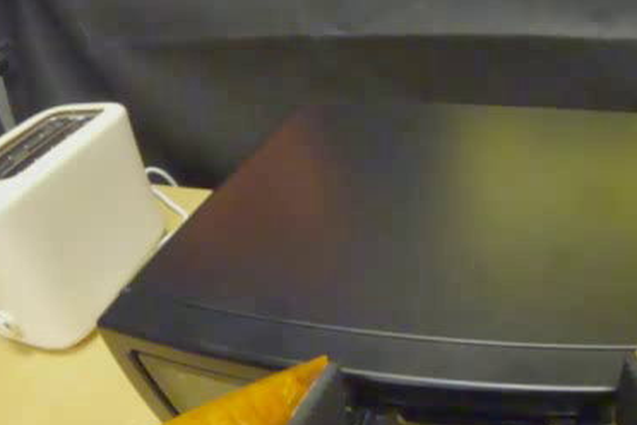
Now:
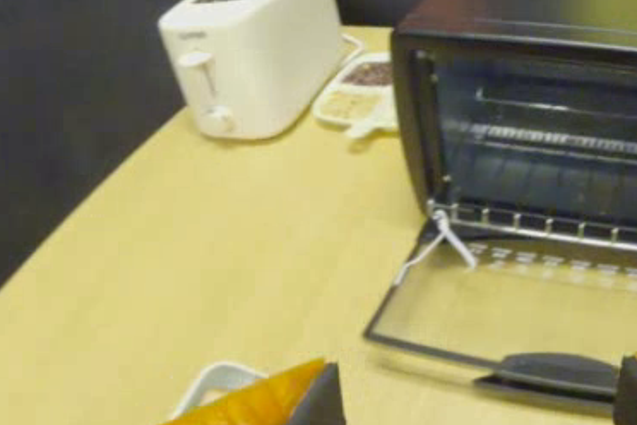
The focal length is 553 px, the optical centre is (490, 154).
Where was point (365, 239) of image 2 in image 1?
out of view
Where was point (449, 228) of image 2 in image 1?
out of view
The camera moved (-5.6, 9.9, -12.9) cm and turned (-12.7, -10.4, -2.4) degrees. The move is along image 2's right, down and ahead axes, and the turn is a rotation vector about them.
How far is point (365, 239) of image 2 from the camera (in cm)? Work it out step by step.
Match in image 1: out of view, so can't triangulate
Depth by eye ≈ 42.0 cm
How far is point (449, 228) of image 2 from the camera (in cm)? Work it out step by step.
Match in image 1: out of view, so can't triangulate
Depth by eye ≈ 38.7 cm
